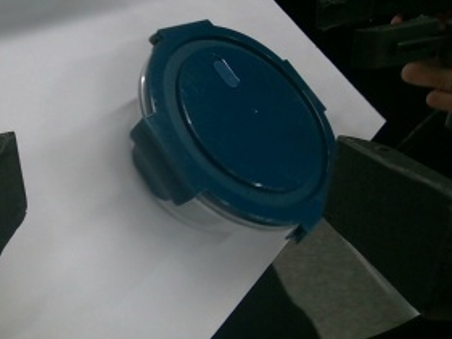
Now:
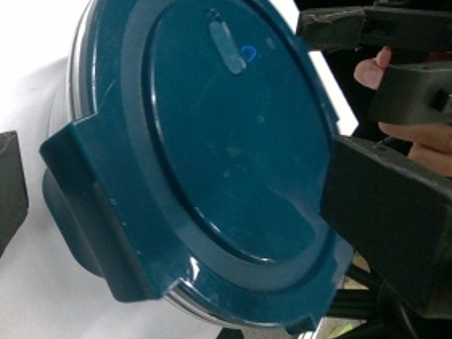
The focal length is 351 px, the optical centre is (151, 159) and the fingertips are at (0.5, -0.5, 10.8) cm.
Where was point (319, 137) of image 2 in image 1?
[305, 115]
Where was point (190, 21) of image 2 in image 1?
[201, 63]
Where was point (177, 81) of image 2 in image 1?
[197, 96]
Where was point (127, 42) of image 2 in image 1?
[166, 80]
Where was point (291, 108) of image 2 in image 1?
[278, 103]
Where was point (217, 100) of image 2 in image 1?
[223, 104]
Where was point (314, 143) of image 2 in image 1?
[302, 120]
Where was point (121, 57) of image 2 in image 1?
[163, 88]
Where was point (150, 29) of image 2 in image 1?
[177, 72]
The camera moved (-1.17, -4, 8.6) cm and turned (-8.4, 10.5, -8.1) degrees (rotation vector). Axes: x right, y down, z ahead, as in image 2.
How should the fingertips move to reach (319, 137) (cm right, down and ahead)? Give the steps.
Match in image 1: (305, 115)
Lens distortion: small
Corrected for the turn = (305, 115) rotated by (8.4, -10.5, 8.1) degrees = (244, 83)
Parallax in x = 244 - 319 = -75 px
Pixels from centre = 244 - 151 = 93 px
Depth = (focal length * move right - pixels from centre * move ahead) / parallax = (351 * (-1.17) - 93 * 8.6) / (-75) = (-410.67 - 799.8) / (-75) = -1210.47 / (-75) = 16.1 cm
Right of the camera = (x - centre x) * depth / focal length = (319 - 151) * 16.1 / 351 = 7.7 cm
Down from the camera = (y - centre y) * depth / focal length = (137 - 159) * 16.1 / 351 = -1.0 cm
From the fingertips = (right, down, depth) - fingertips = (7.7, -1.0, 16.1) - (0.5, -0.5, 10.8) = (7.2, -0.5, 5.3) cm
Would closing now pinch that exact spot? no
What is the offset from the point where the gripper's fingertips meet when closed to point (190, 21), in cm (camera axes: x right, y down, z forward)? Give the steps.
Match in image 1: (201, 63)
Lens distortion: small
Corrected for the turn = (201, 63) rotated by (8.4, -10.5, 8.1) degrees = (155, 11)
Parallax in x = 155 - 190 = -35 px
Pixels from centre = 155 - 151 = 4 px
Depth = (focal length * move right - pixels from centre * move ahead) / parallax = (351 * (-1.17) - 4 * 8.6) / (-35) = (-410.67 - 34.4) / (-35) = -445.07 / (-35) = 12.7 cm
Right of the camera = (x - centre x) * depth / focal length = (190 - 151) * 12.7 / 351 = 1.4 cm
Down from the camera = (y - centre y) * depth / focal length = (21 - 159) * 12.7 / 351 = -5.0 cm
From the fingertips = (right, down, depth) - fingertips = (1.4, -5.0, 12.7) - (0.5, -0.5, 10.8) = (0.9, -4.5, 1.9) cm
Would closing now pinch that exact spot? no
